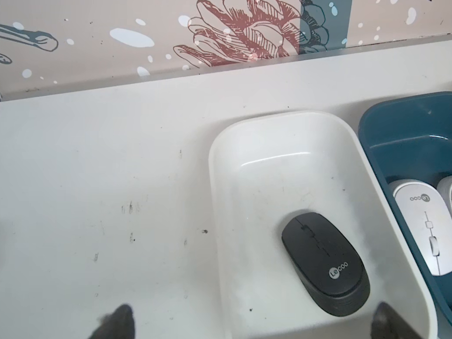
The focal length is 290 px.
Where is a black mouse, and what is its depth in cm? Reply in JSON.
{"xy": [324, 254], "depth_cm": 28.5}
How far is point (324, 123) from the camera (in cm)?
34.7
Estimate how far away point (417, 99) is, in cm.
34.9
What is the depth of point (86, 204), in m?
0.36
